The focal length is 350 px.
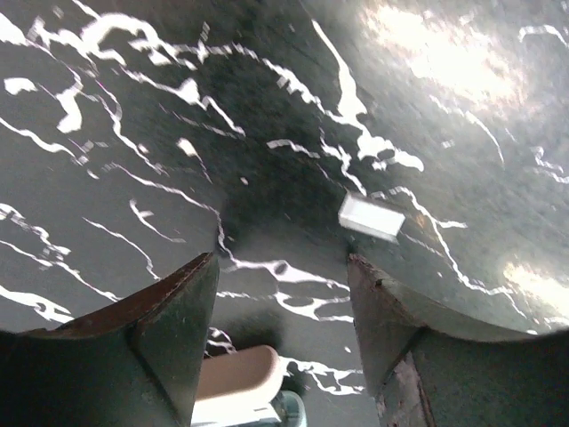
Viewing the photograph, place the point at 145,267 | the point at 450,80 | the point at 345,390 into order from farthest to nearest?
1. the point at 345,390
2. the point at 145,267
3. the point at 450,80

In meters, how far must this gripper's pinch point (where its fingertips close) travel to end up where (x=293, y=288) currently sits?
0.02

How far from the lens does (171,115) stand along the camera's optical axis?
133 mm

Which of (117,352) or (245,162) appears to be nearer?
(117,352)

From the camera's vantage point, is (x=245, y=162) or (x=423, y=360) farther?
(x=245, y=162)

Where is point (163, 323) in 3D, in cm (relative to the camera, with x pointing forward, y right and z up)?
(8.6, -3.1, -2.7)

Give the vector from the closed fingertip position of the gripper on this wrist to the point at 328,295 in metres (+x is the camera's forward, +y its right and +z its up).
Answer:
(0.012, 0.022, -0.017)

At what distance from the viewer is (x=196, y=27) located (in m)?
0.12

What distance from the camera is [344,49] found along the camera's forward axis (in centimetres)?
11.8

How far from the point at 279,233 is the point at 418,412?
0.09m

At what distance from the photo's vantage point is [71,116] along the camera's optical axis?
136 mm

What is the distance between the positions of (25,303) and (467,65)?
231 mm

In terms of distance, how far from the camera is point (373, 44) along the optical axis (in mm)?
116

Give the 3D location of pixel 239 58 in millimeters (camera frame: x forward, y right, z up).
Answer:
(122, -16, 56)

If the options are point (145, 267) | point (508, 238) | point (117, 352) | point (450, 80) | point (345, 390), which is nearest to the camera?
point (117, 352)

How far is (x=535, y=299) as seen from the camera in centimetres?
15.2

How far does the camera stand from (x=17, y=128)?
0.14m

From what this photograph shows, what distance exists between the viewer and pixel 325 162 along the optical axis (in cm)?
13.5

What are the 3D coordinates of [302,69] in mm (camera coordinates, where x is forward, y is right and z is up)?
(122, 6, 52)

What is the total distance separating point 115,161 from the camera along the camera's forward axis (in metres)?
0.14

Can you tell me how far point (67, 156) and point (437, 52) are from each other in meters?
0.15

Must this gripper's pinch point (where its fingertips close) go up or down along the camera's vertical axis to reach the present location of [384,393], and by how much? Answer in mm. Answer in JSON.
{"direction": "down", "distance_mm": 30}

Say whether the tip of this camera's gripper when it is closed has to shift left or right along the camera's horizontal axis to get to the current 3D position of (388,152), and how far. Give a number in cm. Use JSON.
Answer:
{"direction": "right", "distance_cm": 4.1}

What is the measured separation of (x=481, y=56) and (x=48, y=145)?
0.17 m

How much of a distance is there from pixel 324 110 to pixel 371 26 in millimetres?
31

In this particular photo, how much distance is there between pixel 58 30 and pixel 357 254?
5.63 inches

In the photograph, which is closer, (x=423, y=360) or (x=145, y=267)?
(x=423, y=360)
